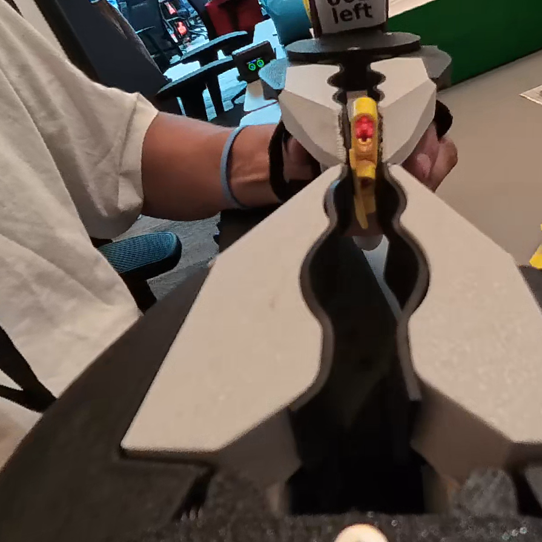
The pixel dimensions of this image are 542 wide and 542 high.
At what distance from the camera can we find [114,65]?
4.581 feet

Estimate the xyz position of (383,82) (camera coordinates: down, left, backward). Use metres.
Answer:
(-0.076, -0.046, -0.183)

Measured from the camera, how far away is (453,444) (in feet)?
0.220

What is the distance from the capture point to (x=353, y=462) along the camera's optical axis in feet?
0.651

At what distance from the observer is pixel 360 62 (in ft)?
0.752

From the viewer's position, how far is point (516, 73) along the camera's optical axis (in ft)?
1.613

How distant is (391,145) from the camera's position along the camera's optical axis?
150 millimetres

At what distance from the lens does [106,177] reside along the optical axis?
444mm

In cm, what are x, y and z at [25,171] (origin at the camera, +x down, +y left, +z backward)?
(-6.8, 15.1, -34.9)

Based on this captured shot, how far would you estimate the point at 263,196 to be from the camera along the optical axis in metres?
0.392

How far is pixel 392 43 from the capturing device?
228mm
